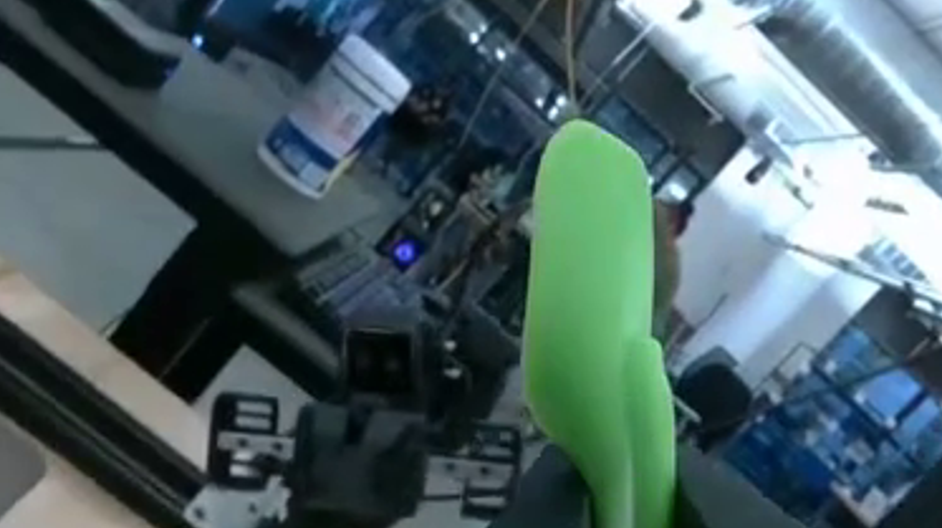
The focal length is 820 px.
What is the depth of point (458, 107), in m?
4.886
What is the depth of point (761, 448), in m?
5.082
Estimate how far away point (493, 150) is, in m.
4.918
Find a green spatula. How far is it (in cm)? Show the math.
Pixel: (594, 387)
Edge pixels: (526, 395), (666, 381)
Span in pixels = √((666 - 526)² + (395 - 381)²) = 141 px
Real span ≈ 1.7 cm
Distance = focal length · real span / span in pixels = 820 · 1.7 / 141 = 9.9 cm
